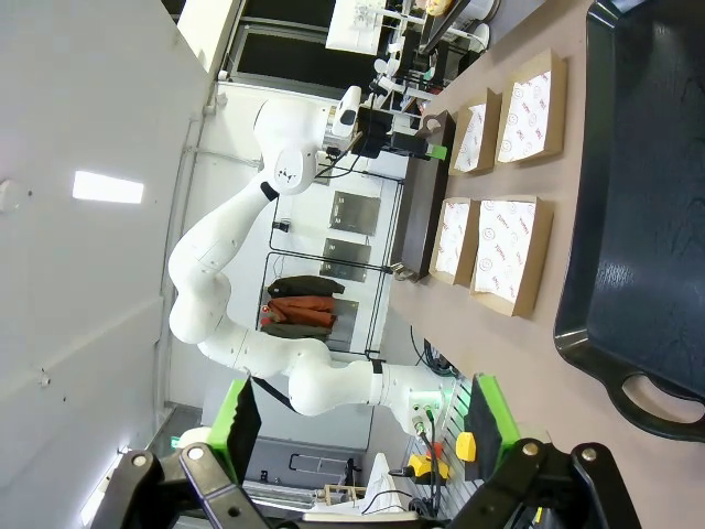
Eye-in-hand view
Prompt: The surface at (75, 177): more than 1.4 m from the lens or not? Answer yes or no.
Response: yes

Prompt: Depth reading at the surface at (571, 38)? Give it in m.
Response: 0.40 m

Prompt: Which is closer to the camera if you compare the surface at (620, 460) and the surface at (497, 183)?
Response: the surface at (620, 460)

